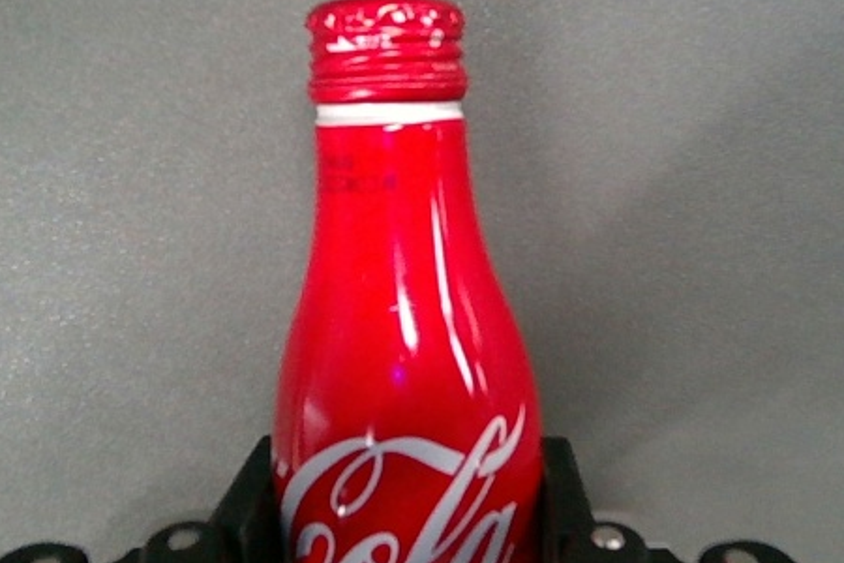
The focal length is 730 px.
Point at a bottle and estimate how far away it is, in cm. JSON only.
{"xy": [407, 434], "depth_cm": 11.2}
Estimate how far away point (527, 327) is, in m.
0.162
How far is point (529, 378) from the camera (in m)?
0.127
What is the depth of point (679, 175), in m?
0.158
